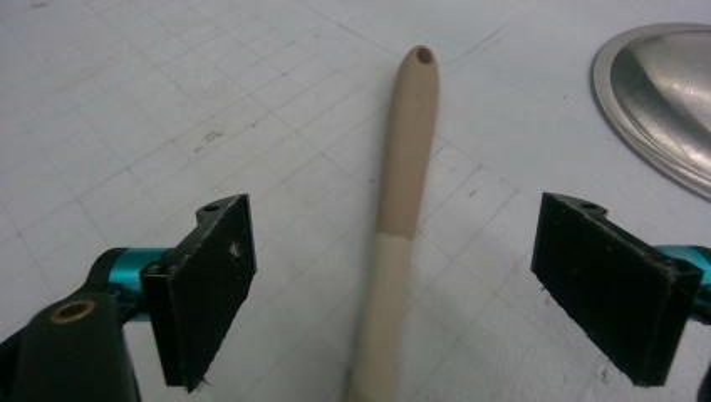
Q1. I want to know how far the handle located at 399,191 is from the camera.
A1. about 15.8 centimetres

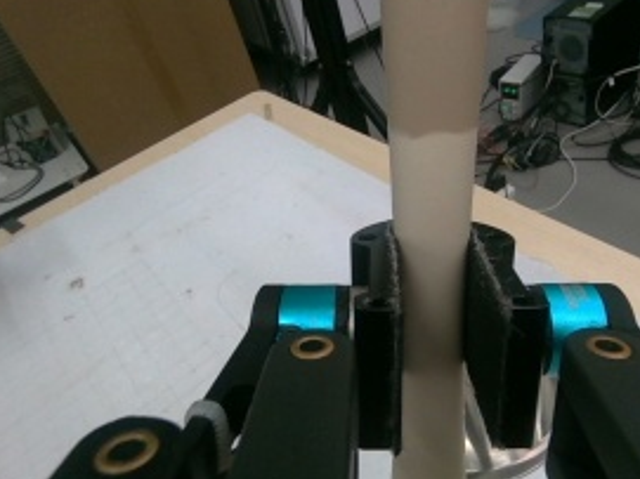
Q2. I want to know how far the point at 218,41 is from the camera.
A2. about 208.3 centimetres

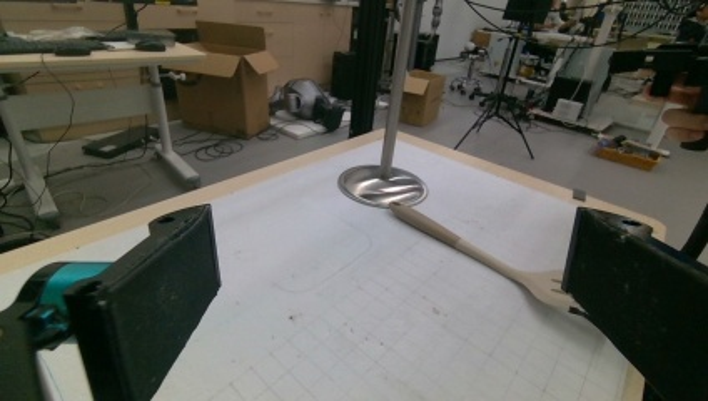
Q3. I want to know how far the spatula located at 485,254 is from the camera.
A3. about 45.4 centimetres

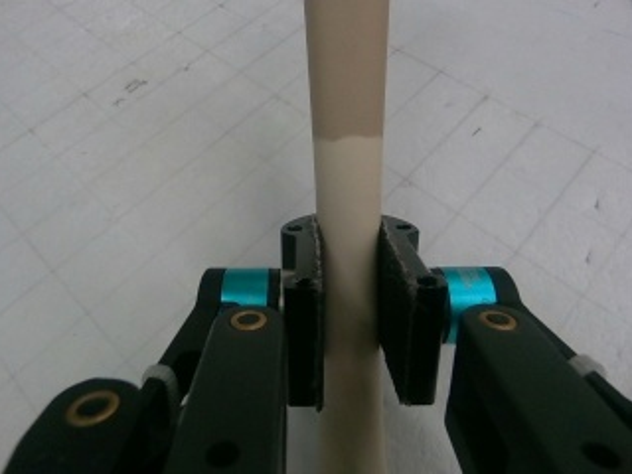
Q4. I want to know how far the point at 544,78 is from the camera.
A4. about 15.7 centimetres

